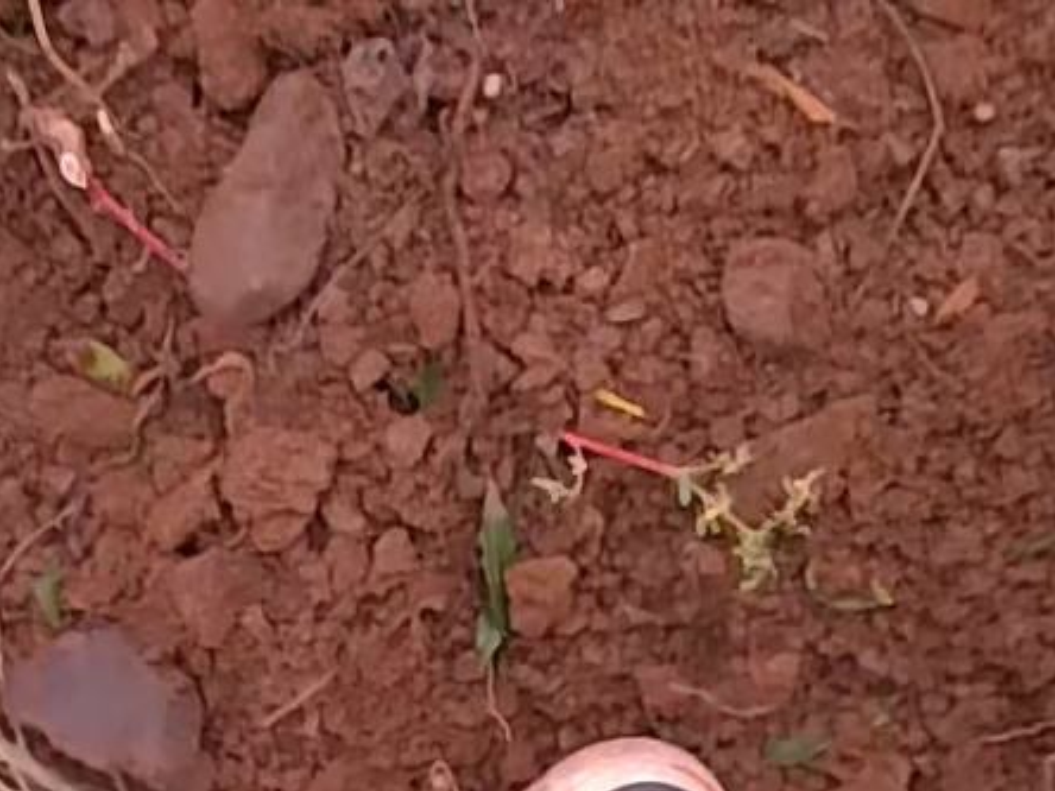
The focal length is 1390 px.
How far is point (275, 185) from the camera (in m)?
0.391
